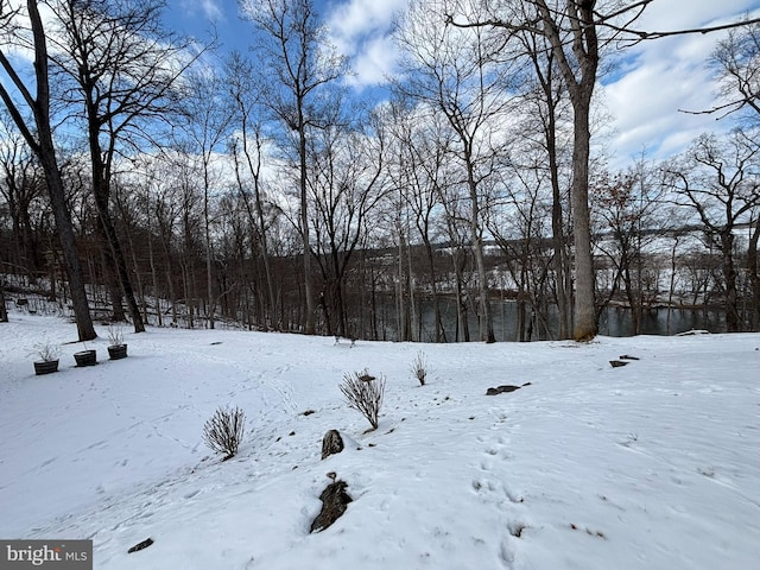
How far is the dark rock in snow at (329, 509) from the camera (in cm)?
210.0
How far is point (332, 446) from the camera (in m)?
3.195
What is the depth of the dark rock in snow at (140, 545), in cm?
202.0
